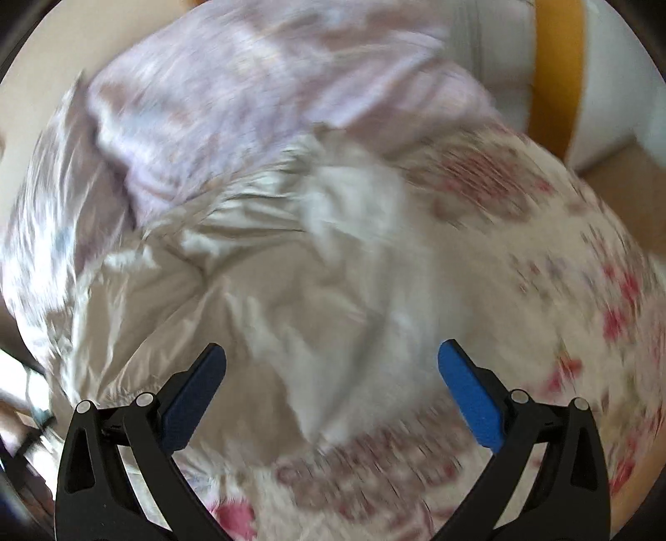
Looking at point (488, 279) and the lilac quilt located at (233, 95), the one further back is the lilac quilt located at (233, 95).
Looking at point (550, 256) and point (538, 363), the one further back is point (550, 256).
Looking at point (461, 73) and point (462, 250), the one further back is point (461, 73).
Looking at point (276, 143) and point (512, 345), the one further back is point (276, 143).
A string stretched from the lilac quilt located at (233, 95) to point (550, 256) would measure 35 cm.
